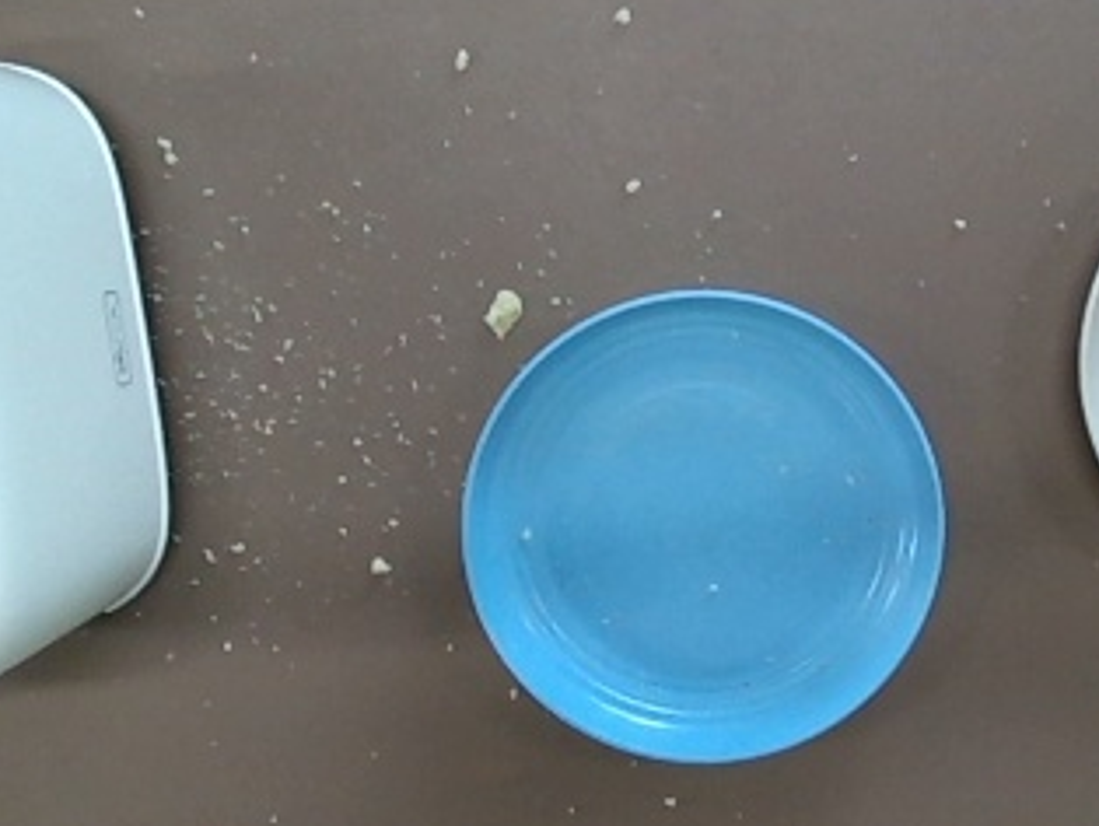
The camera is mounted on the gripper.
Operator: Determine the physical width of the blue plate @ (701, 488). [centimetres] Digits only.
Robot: 19.7
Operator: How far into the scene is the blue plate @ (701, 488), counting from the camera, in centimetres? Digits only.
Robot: 57.1
